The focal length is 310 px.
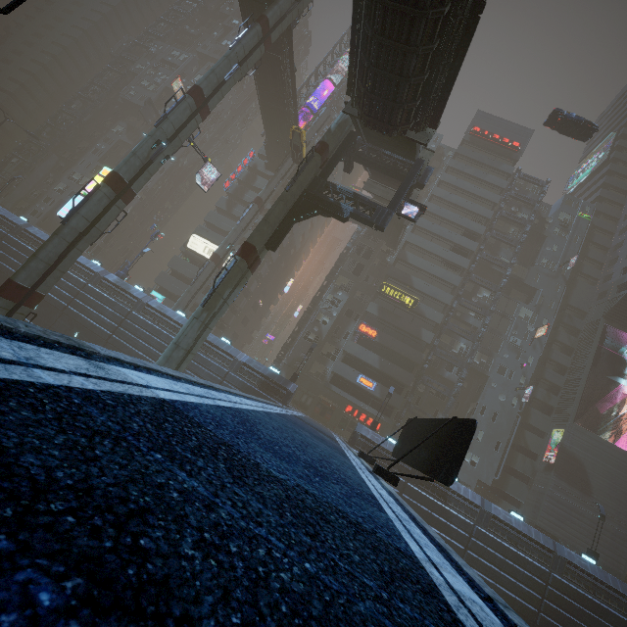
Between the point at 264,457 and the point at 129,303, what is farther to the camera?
the point at 129,303

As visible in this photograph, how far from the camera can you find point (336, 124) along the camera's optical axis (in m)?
21.7

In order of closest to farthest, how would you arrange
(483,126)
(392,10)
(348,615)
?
(348,615) < (392,10) < (483,126)

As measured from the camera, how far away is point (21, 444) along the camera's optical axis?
1.10 m

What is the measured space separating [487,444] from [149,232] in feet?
215

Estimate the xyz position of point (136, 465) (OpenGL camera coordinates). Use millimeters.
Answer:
(-813, -700, -1441)

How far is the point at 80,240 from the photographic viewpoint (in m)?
20.7

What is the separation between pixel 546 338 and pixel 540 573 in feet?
93.0

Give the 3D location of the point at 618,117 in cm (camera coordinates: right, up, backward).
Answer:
(5871, 3779, -6031)

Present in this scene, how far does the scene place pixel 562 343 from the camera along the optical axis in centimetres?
4347

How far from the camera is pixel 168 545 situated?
1054 mm

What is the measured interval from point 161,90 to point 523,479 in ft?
272

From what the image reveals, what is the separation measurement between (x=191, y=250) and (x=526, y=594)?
5063cm

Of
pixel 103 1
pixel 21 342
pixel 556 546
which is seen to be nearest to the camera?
pixel 21 342

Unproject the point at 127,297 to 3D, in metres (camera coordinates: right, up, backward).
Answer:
(-19.26, 1.68, -32.53)

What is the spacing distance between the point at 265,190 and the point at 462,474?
41770 millimetres

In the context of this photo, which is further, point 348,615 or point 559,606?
point 559,606

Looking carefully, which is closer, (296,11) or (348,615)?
(348,615)

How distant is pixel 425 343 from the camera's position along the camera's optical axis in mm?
39500

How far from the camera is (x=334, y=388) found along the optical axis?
3778 cm

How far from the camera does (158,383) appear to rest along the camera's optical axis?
11.6 ft

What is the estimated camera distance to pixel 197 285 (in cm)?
3528

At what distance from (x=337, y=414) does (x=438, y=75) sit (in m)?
34.6
